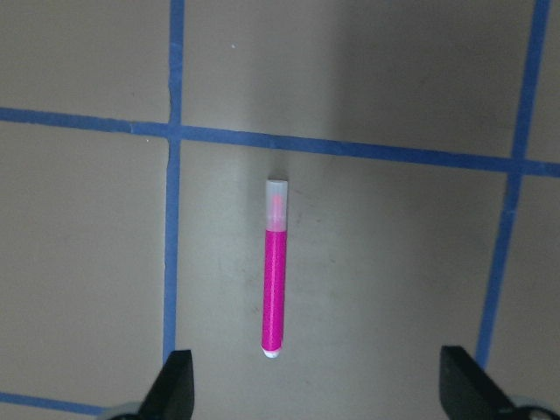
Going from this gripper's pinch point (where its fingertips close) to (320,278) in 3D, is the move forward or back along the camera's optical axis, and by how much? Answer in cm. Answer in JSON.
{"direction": "forward", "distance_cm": 13.6}

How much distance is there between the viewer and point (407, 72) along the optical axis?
0.262m

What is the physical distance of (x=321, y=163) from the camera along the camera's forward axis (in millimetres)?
278

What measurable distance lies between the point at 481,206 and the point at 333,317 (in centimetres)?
13.1

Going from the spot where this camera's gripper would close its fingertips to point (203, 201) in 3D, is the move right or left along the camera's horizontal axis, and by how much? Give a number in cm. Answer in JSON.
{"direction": "left", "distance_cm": 7.0}

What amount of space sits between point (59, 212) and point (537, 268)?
347 millimetres

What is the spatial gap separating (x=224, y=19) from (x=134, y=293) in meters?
0.208

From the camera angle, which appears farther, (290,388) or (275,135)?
(290,388)

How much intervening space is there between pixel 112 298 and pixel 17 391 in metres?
0.126

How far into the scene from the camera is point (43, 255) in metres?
0.309

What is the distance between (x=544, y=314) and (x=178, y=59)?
313 mm

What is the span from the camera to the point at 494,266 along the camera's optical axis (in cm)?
28.5

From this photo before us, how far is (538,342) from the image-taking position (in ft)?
0.964

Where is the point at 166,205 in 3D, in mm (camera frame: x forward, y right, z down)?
(293, -85, -3)

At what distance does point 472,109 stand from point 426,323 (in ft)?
0.505

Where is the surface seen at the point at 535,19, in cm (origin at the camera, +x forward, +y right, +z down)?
(25.1, 15.7, -11.8)

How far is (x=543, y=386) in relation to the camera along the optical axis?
0.301 m

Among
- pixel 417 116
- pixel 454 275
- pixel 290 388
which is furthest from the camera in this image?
pixel 290 388

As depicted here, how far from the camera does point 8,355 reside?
331 millimetres

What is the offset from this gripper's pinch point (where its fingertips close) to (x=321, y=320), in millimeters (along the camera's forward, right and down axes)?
(143, 16, 25)

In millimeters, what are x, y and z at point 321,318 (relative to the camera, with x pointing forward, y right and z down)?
(303, 28, 82)

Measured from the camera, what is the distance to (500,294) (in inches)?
11.38

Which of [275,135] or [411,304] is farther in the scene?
[411,304]

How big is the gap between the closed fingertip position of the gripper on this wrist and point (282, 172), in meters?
0.148

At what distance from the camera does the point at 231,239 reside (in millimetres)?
295

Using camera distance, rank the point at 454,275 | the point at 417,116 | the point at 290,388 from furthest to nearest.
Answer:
1. the point at 290,388
2. the point at 454,275
3. the point at 417,116
